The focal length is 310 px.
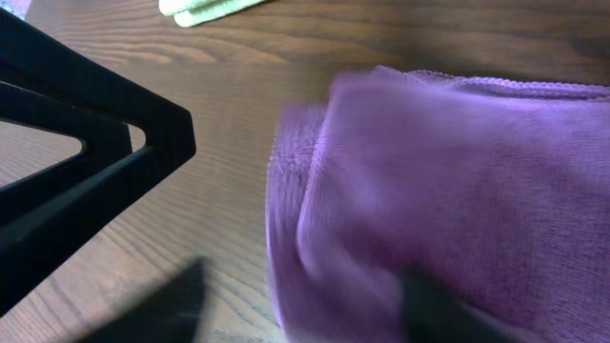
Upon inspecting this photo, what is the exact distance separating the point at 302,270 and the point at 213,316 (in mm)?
84

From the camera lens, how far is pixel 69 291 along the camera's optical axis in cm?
29.0

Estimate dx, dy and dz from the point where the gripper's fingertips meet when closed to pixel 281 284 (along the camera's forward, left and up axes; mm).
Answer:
(79, 11, -30)

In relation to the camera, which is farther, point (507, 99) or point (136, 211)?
point (136, 211)

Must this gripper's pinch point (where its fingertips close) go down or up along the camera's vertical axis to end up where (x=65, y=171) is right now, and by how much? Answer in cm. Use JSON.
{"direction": "up", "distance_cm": 3.4}

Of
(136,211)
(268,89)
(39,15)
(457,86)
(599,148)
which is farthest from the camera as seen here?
(39,15)

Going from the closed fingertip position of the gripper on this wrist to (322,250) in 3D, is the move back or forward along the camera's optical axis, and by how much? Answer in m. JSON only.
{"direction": "forward", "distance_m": 0.069}

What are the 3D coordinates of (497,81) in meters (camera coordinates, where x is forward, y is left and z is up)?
(0.154, -0.098, 0.045)

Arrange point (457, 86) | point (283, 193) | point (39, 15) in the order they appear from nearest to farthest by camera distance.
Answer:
point (457, 86) → point (283, 193) → point (39, 15)

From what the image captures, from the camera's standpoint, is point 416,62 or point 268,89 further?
point 268,89

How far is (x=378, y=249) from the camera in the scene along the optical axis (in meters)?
0.153

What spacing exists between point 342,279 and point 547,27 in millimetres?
163

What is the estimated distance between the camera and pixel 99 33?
0.377m

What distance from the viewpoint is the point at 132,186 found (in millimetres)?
74

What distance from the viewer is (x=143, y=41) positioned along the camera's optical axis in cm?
32.5

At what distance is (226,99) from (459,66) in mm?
167

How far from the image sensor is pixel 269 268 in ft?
0.641

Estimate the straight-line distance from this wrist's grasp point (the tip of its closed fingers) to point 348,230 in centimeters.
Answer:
7.1

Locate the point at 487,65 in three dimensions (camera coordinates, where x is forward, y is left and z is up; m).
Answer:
(0.162, -0.098, 0.055)

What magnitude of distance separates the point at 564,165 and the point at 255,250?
6.61 inches

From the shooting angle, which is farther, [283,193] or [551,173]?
[283,193]

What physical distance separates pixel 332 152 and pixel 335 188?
0.81 inches

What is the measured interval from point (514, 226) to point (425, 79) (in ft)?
0.293

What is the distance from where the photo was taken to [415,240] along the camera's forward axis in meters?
0.148

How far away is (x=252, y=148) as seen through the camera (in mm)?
224

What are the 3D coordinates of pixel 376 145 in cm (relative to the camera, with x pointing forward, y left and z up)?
(16.7, -4.0, 1.3)

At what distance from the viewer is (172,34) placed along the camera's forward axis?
303mm
